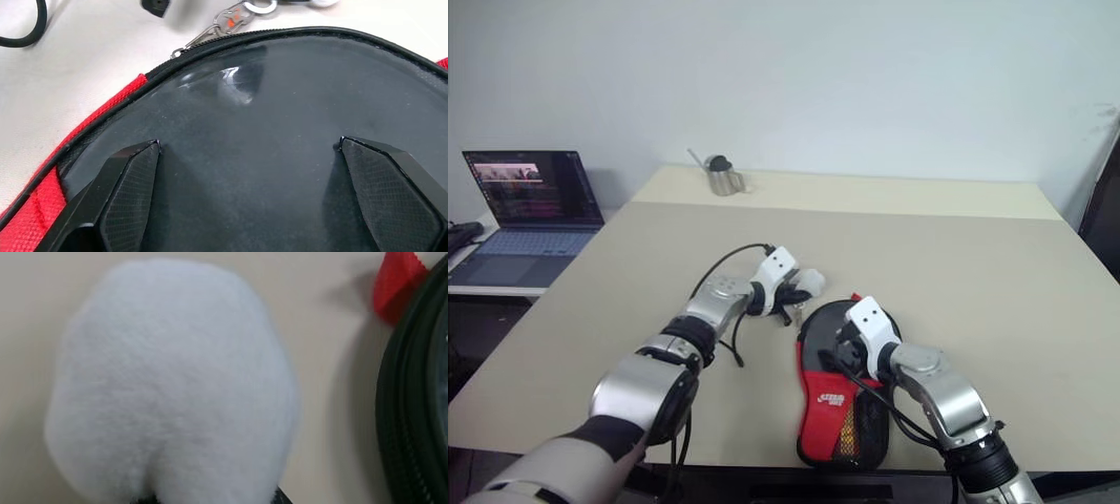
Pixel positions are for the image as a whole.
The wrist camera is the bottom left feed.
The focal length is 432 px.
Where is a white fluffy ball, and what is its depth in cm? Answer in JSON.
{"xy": [171, 389], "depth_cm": 6.6}
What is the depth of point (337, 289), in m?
0.156
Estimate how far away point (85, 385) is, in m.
0.070
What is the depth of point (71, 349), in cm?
7.3
